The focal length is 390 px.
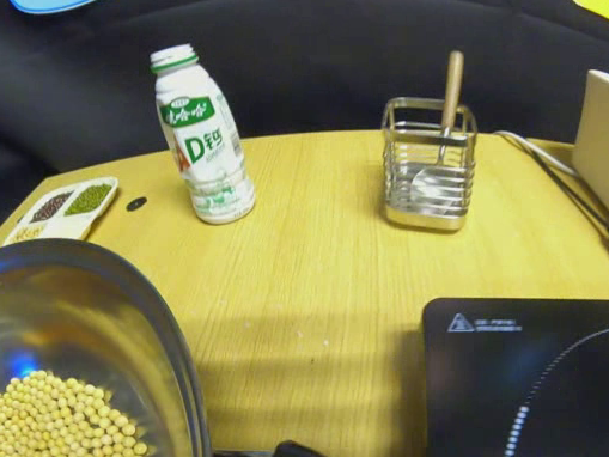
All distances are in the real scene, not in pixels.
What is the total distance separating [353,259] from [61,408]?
248 mm

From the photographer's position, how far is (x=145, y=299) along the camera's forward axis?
0.13 metres

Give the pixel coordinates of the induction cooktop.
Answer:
(589,436)

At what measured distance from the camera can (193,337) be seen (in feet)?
0.87

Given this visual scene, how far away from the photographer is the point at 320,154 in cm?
47.9

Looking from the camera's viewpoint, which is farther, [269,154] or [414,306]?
[269,154]

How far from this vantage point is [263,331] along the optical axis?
0.26m

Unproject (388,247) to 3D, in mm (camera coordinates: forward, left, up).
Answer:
(323, -72, -16)

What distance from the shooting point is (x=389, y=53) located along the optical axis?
548 mm

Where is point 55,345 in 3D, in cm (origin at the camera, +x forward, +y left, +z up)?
(16.7, 13.6, -6.6)

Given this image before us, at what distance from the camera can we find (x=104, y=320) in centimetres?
15.5

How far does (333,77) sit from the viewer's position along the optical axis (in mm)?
583

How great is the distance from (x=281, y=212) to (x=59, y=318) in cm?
25.4

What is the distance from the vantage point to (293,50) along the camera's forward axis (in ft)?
1.82

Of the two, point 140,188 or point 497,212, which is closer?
point 497,212

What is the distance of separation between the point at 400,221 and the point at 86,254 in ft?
0.86

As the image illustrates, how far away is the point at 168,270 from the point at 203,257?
3.6 centimetres

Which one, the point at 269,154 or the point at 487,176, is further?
the point at 269,154

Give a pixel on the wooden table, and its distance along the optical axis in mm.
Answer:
[315, 269], 311 mm
